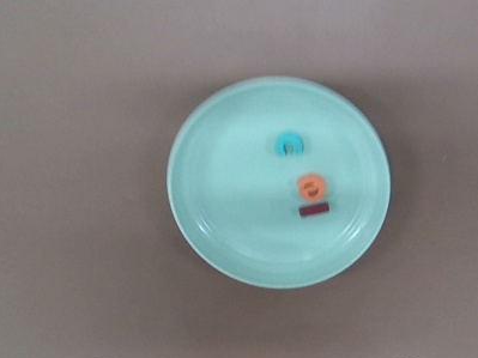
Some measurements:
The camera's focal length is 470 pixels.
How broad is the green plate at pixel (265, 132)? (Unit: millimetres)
196

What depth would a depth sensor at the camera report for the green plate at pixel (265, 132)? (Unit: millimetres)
414

